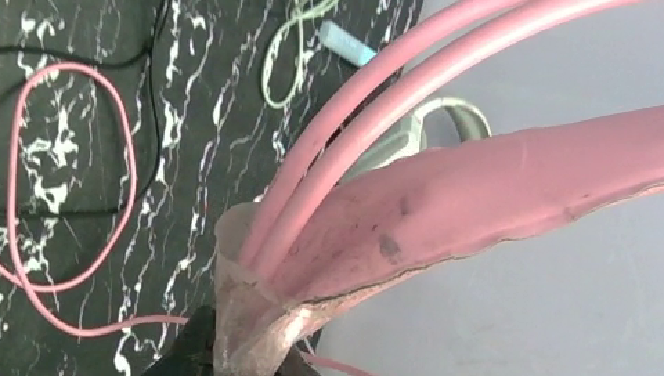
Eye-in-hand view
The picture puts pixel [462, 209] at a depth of 0.11 m.
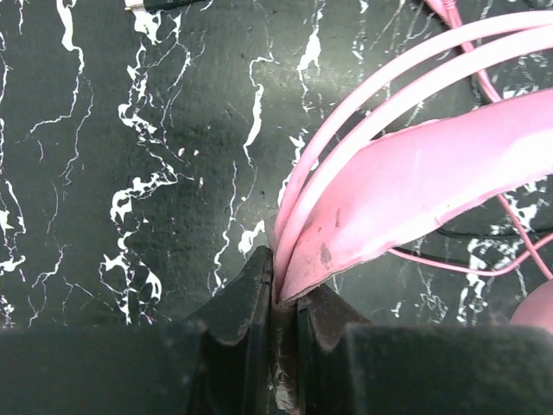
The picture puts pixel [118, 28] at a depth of 0.27 m.
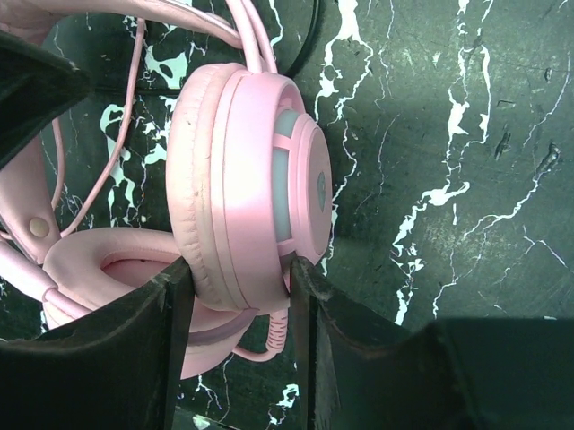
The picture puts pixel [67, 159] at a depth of 0.25 m.
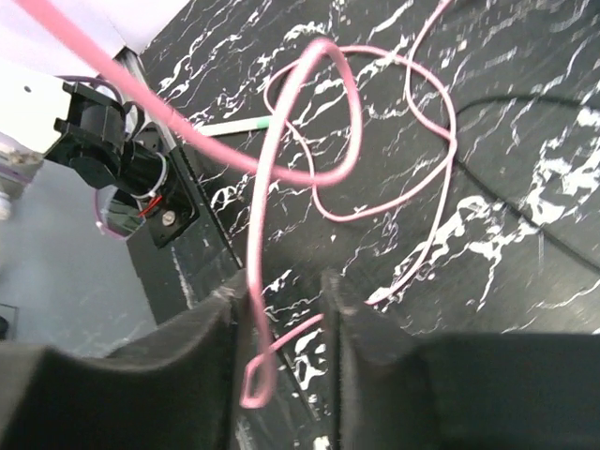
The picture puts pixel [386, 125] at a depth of 0.39 m.
